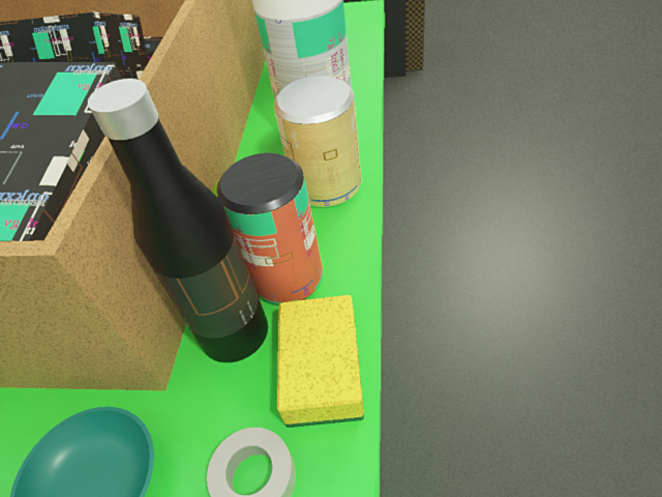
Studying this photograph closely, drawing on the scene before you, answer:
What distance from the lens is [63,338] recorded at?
0.34m

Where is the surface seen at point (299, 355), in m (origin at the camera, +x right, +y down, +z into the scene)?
(-0.023, 0.079, 0.369)

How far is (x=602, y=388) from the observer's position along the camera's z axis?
3.619 ft

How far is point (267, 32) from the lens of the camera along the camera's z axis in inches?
18.97

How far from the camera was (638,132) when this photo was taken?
64.42 inches

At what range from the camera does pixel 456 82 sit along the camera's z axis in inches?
76.43

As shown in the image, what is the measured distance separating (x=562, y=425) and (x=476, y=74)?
1.39 m

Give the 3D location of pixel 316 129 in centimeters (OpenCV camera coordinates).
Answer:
(-1.3, -10.4, 43.9)

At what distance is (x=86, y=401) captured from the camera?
0.40m

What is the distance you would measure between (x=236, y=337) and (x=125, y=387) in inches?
4.04

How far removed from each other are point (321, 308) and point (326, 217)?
136mm

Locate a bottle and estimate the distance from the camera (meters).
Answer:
[181,228], 0.300 meters

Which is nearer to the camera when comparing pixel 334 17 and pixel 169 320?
pixel 169 320

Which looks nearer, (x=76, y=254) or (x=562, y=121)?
(x=76, y=254)

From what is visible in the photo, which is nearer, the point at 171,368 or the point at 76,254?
the point at 76,254

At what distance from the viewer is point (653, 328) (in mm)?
1182

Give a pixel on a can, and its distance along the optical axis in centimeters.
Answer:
[321,137], 44.6 centimeters

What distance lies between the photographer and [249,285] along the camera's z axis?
377 mm

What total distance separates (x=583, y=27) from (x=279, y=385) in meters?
2.30
